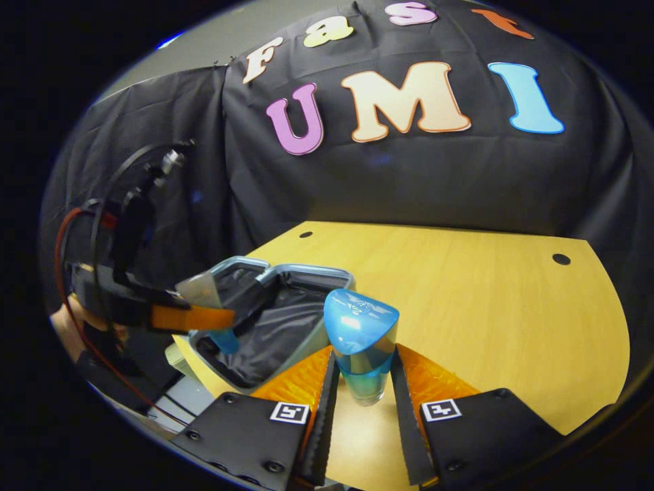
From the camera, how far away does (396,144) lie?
605mm

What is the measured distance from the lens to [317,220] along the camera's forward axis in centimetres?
95.8

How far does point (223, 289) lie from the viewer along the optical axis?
57.5 centimetres

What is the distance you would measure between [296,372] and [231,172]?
1137 millimetres

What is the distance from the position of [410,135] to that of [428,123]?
0.072 m

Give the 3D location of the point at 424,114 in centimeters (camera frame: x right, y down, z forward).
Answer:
(27.0, -45.0, 50.3)

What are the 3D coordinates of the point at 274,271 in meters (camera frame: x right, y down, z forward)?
(-0.129, 0.072, 0.527)

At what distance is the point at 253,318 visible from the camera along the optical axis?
1.481ft

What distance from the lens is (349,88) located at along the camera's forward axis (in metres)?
0.556

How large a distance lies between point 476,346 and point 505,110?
70.0 cm

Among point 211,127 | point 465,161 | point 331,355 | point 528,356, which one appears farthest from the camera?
point 211,127

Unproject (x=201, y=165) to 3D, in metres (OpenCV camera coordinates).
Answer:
(-0.658, -0.458, 0.930)

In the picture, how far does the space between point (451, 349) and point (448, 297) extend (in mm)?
139

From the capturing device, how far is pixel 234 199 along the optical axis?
3.494 ft

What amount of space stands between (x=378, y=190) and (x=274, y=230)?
57.2cm

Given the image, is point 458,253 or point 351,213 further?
point 351,213

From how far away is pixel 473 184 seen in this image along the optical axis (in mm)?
526

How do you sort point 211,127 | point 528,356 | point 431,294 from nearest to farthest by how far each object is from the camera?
point 528,356
point 431,294
point 211,127

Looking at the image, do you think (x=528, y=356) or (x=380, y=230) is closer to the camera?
(x=528, y=356)

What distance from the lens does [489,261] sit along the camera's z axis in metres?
0.442

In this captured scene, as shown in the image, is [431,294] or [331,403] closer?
[331,403]

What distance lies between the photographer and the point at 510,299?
1.043 ft

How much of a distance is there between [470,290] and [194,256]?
1.337m
